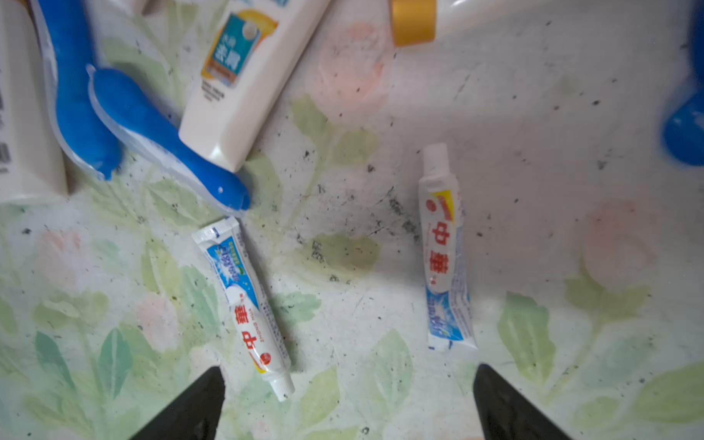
please estimate depth for point (608, 121)
(Unit: metres) Just the number.
Answer: 0.130
Along the viewing direction, how far away is point (395, 223)? (Unit: metres) Just the number.
Answer: 0.146
How far into the scene is point (502, 85), counting from the camera? (Unit: metres) Just the number.
Answer: 0.132
How far is point (502, 85) located from point (395, 223)? (Unit: metres) Just the number.
Answer: 0.083
Next: point (471, 110) or point (481, 414), which is closer to the camera?
Answer: point (481, 414)
Guess how far point (418, 23) is from the lens. (Unit: metres) Just the number.
Answer: 0.115
